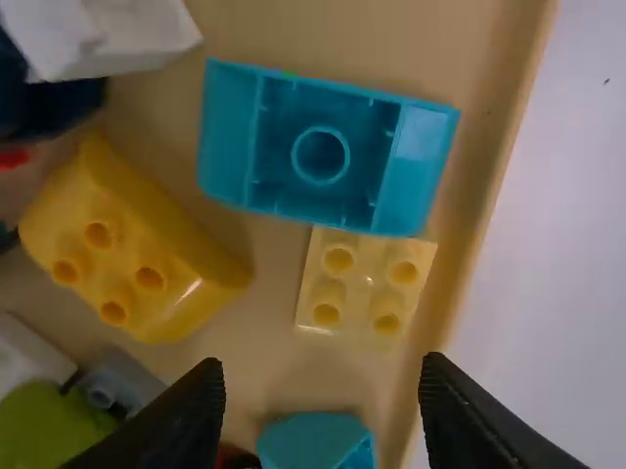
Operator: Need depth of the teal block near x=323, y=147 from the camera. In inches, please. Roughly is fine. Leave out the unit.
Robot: 4
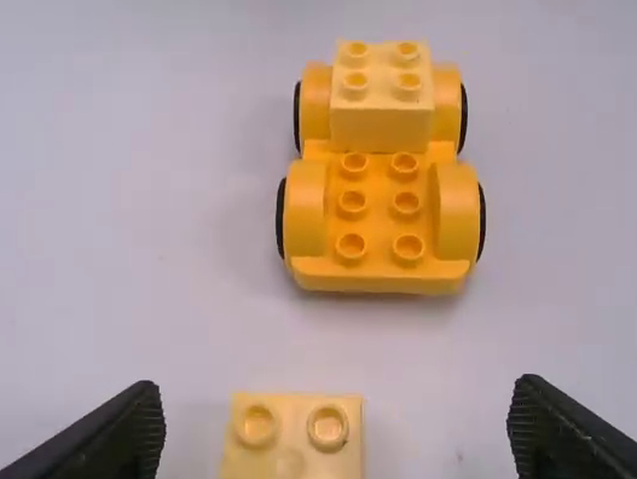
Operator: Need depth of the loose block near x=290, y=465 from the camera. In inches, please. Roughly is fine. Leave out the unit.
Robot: 4
